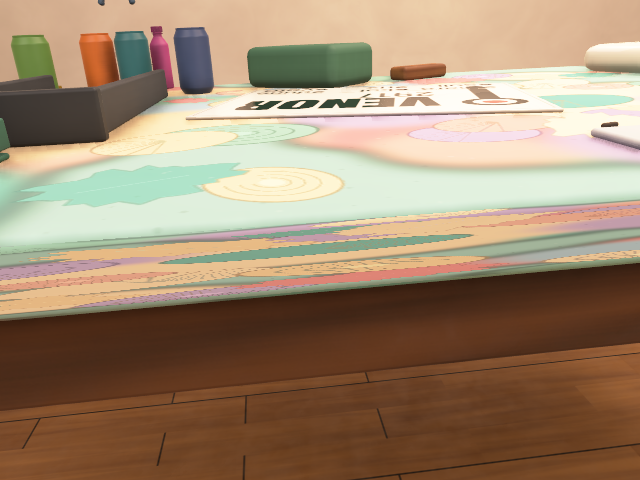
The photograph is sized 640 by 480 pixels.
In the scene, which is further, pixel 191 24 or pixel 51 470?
pixel 191 24

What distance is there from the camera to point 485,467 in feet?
3.411

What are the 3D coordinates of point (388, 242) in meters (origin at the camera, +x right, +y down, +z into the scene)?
(0.039, 0.001, 0.291)

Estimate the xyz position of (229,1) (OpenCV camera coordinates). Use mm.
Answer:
(-450, -1186, 2522)

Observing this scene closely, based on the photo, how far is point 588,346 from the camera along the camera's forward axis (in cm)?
37.0

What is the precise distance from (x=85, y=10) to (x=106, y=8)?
100 millimetres

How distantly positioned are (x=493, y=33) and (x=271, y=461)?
250.5cm

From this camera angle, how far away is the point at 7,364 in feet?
1.055

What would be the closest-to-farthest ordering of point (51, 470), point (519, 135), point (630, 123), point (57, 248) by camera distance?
1. point (57, 248)
2. point (519, 135)
3. point (630, 123)
4. point (51, 470)

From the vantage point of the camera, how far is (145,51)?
102.6 cm

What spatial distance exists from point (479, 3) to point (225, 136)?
2587 mm

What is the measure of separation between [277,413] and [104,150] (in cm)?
89.2

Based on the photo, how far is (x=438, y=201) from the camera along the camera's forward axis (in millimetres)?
296

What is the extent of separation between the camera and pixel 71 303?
28.2cm

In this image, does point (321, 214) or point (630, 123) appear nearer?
point (321, 214)

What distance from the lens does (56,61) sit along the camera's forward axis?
2.530 m

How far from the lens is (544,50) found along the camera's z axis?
109.76 inches

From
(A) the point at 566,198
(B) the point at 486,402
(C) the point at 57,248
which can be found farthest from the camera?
(B) the point at 486,402

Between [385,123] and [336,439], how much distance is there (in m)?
0.806

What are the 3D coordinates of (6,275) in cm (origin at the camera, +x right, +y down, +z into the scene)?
(-16.8, 1.9, 27.2)

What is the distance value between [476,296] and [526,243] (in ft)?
0.190

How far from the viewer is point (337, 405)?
4.047 feet
